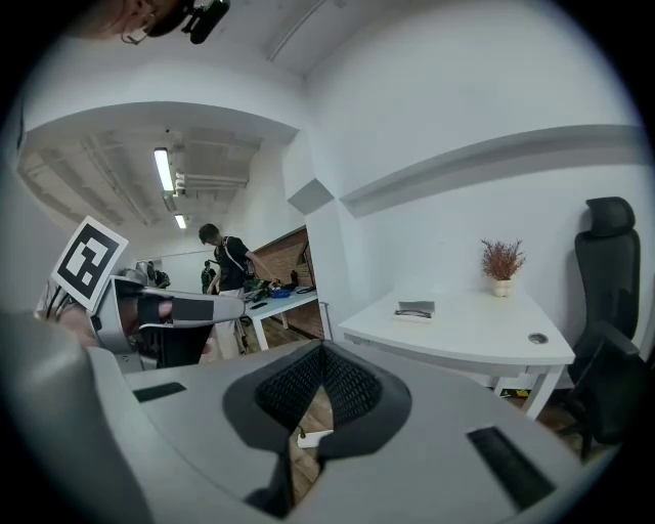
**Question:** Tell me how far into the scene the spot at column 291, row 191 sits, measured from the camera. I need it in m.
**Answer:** 1.214 meters.

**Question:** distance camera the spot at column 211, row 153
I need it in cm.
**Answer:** 193.1 centimeters.

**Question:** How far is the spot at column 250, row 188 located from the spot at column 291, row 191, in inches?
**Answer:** 74.0 inches.

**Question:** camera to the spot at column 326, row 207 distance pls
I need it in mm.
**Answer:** 1158 millimeters.

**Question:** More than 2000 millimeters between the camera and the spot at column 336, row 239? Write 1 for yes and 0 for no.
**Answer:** 0

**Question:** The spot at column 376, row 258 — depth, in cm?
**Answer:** 112.7 centimeters.

